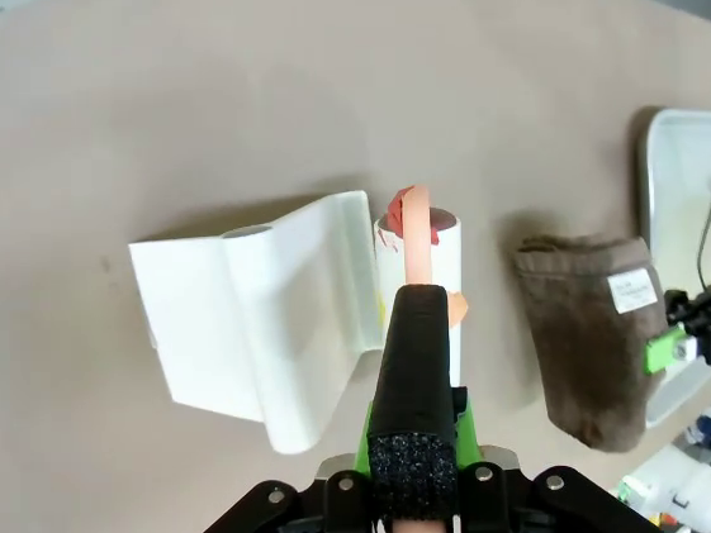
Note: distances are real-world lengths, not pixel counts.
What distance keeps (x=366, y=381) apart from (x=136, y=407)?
0.158m

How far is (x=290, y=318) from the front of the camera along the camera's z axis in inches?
7.92

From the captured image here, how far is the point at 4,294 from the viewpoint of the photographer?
0.217m

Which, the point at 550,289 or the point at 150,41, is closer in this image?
the point at 150,41

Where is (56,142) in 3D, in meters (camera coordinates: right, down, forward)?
(-0.168, -0.070, 0.214)

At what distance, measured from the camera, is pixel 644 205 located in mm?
384

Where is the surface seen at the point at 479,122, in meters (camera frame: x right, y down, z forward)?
(0.087, -0.103, 0.308)

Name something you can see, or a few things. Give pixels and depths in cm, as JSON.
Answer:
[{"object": "cloth", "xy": [596, 333], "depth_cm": 29.0}]

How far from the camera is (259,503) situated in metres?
0.091

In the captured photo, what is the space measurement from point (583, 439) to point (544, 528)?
289mm

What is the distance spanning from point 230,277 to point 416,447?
0.120 metres

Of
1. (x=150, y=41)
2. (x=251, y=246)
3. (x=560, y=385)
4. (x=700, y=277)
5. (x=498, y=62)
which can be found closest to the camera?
(x=251, y=246)

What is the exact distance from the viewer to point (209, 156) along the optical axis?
0.818ft

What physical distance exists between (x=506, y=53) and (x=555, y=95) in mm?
58

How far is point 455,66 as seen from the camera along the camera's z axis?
29.3cm

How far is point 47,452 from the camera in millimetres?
241

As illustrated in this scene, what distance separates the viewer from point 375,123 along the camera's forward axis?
0.281m

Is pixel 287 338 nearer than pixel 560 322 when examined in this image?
Yes
